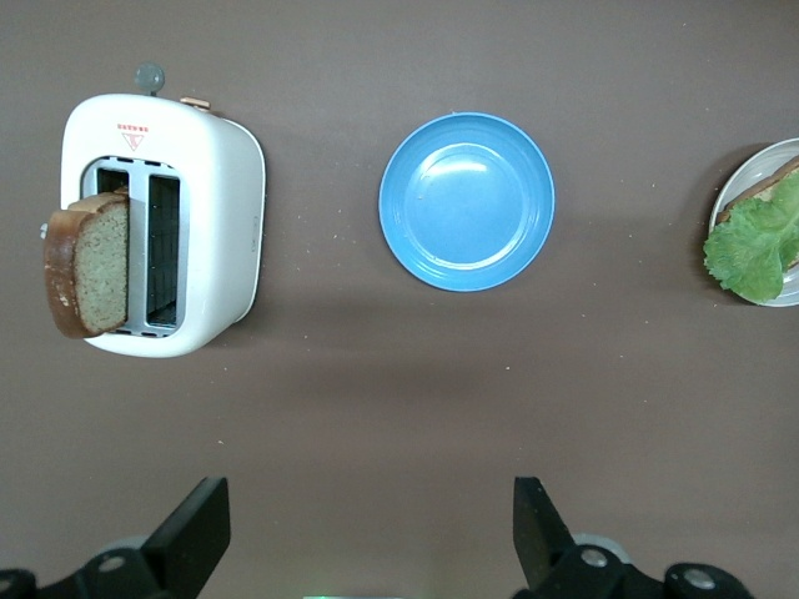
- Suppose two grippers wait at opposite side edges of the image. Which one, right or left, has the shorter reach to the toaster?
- Left
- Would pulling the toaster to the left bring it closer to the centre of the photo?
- No
